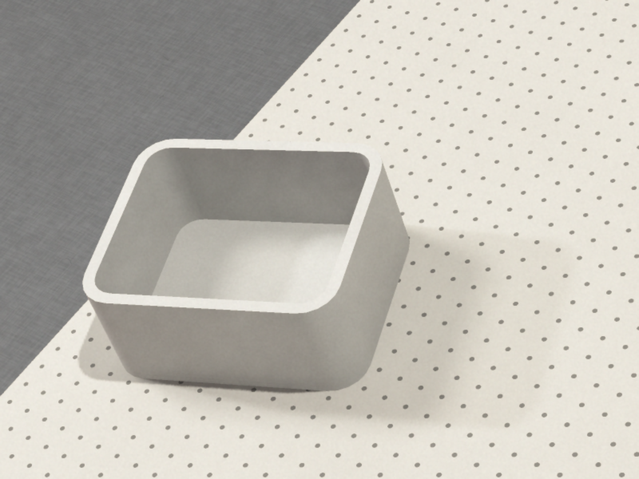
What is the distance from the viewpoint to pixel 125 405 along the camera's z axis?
31.82 inches

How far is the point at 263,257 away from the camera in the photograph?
836 mm

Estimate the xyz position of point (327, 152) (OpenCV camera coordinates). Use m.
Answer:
(0.003, -0.031, 0.807)

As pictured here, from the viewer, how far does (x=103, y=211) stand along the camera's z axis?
1964 millimetres

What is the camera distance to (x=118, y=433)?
0.800 metres

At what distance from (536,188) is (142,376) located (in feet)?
0.528

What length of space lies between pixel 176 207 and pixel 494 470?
179mm

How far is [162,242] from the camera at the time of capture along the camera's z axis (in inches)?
33.25

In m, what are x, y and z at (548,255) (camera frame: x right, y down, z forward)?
(0.082, 0.006, 0.803)

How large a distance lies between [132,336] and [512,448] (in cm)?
14.4

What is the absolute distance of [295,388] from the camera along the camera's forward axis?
79.2 centimetres

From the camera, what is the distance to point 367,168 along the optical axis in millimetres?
806

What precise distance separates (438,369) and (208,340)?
0.082 metres

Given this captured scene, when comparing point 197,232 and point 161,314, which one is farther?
point 197,232

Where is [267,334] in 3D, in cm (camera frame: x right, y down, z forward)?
(-1.8, 3.3, 77.1)

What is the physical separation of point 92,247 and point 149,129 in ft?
0.465

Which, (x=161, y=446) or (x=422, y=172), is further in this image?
(x=422, y=172)

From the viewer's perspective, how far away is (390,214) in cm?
80.3

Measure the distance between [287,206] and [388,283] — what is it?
0.057 metres

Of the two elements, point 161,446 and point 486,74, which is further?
point 486,74

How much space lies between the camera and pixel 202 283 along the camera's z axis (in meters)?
0.835
